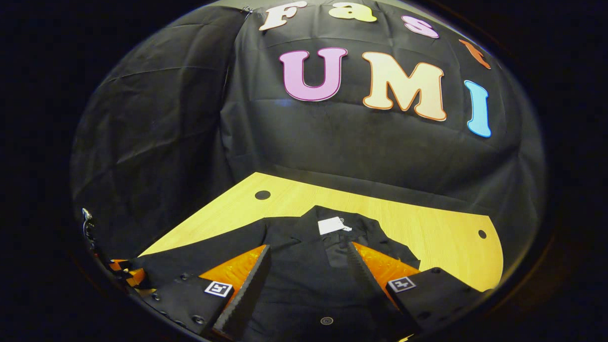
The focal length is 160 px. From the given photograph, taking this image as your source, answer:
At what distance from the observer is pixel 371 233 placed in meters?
0.340

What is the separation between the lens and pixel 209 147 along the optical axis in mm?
752

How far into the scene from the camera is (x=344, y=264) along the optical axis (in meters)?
0.271

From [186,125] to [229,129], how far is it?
0.264 meters

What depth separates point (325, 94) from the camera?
2.075ft

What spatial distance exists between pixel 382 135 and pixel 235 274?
27.28 inches

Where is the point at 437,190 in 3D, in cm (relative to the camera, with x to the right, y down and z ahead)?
(63.6, 7.9, 58.6)

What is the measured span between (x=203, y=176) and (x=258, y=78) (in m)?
0.640

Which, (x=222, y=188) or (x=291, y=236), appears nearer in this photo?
(x=291, y=236)

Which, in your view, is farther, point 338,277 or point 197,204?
point 197,204

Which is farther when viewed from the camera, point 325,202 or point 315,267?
point 325,202

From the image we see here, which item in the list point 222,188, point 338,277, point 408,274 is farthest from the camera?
point 222,188

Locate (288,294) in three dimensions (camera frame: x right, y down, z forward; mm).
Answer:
(-27, 230, 196)

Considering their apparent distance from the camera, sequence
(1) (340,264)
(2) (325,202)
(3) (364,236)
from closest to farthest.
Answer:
(1) (340,264), (3) (364,236), (2) (325,202)

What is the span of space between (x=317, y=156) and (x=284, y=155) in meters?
0.168

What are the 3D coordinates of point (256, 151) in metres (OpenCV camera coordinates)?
(-0.258, -0.129, 0.871)

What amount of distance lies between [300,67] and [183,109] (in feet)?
1.858

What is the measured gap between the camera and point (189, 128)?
609mm

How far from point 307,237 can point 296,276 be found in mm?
114

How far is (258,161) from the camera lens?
35.20 inches

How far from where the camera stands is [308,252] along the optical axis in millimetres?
300

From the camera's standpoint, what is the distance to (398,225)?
1.254ft

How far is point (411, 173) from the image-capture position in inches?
24.28
